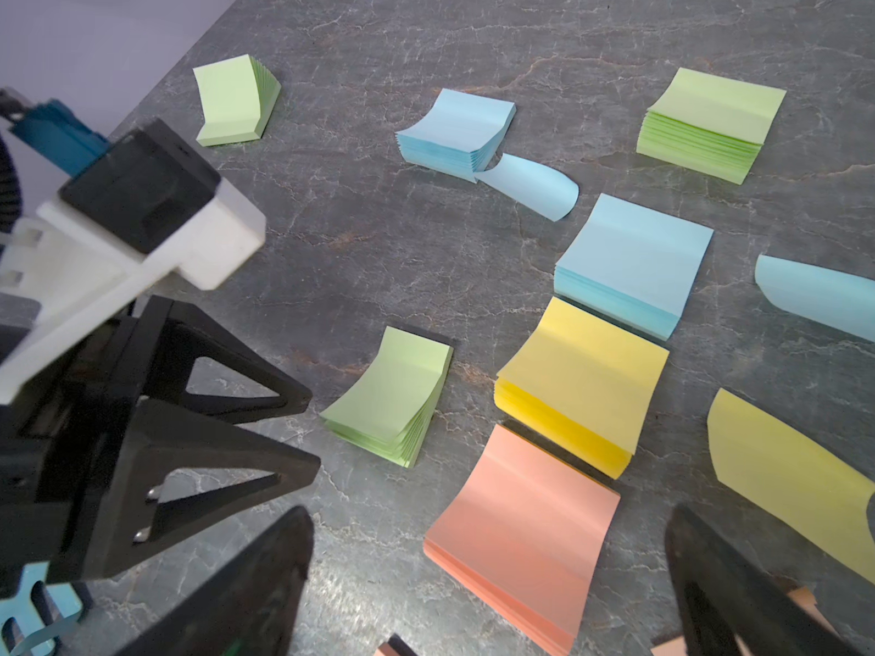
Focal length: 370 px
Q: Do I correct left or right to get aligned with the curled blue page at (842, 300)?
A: Right.
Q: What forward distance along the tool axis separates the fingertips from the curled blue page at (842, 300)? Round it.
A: 0.13 m.
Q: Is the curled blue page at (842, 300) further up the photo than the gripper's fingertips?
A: Yes.
